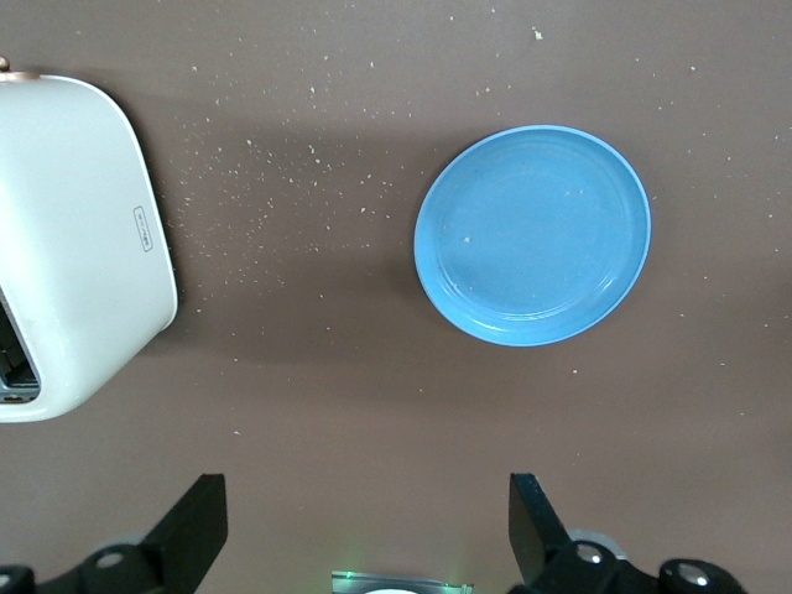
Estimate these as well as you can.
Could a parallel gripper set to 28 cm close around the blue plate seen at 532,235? yep
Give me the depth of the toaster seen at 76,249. about 32.1 cm
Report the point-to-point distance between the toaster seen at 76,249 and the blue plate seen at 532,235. about 35.1 cm
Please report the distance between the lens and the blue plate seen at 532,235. about 42.2 cm
